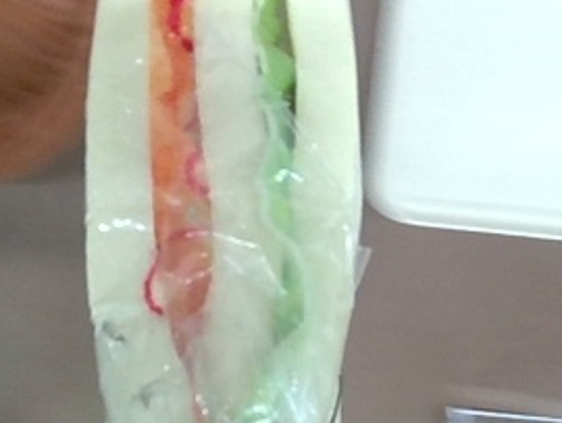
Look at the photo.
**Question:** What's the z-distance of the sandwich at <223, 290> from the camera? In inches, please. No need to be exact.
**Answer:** Approx. 5in.

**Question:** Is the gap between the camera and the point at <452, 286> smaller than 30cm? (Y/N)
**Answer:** N.

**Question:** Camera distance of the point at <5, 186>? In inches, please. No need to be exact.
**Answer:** Approx. 24in.

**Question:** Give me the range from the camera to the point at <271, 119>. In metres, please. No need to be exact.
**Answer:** Approx. 0.14m.

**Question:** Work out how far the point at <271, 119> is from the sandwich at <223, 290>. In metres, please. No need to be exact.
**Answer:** Approx. 0.03m.

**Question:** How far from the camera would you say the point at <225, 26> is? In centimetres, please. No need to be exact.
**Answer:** Approx. 14cm.

